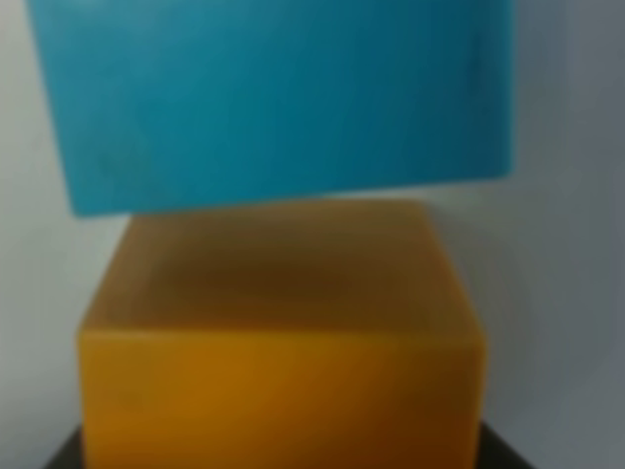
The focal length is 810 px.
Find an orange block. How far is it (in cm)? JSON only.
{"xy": [283, 355], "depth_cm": 8.0}
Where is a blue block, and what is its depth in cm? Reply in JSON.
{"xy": [234, 58], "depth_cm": 7.0}
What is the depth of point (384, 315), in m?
0.08
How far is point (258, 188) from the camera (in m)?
0.07
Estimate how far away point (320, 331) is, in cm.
7.9
